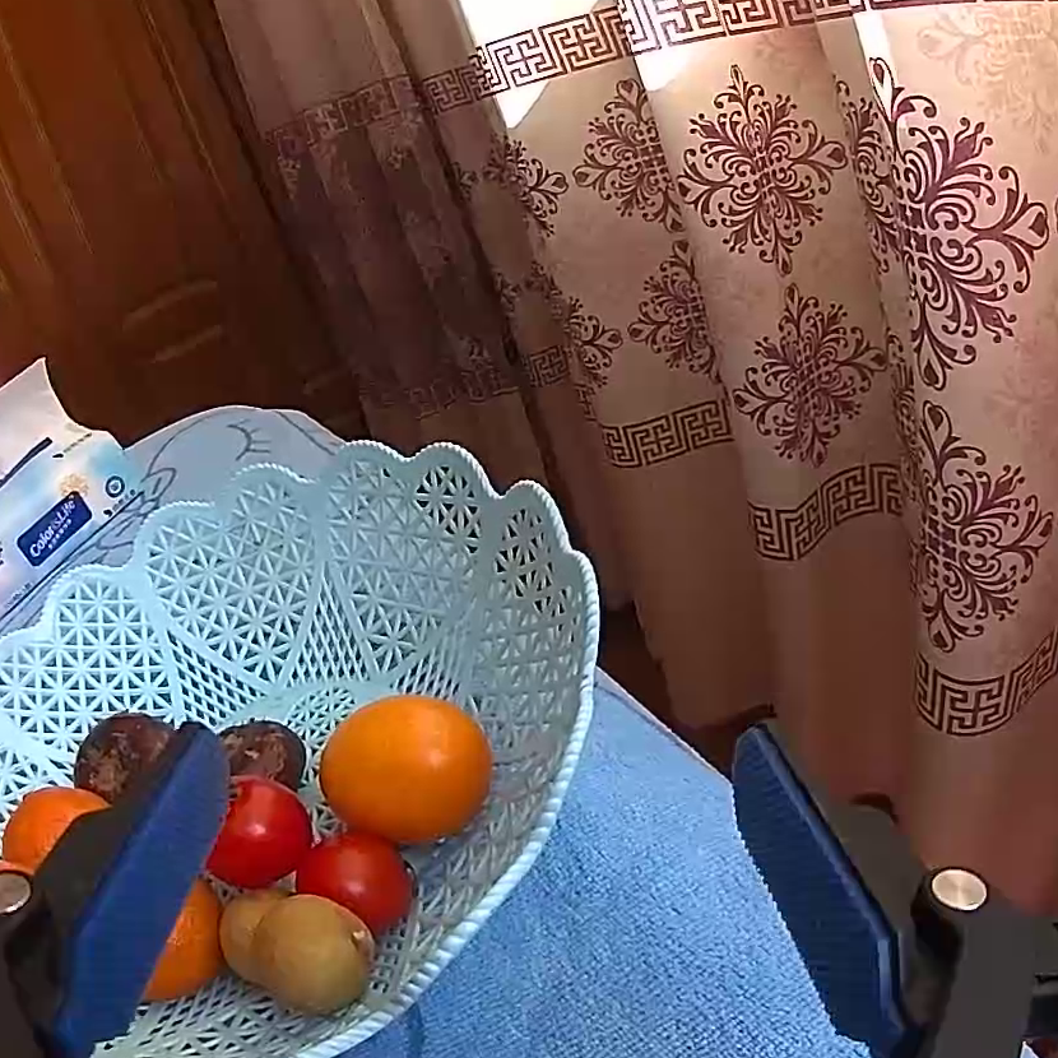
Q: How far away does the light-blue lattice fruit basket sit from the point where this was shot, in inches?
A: Around 10.7 in
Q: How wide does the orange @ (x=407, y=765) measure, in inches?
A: Around 1.6 in
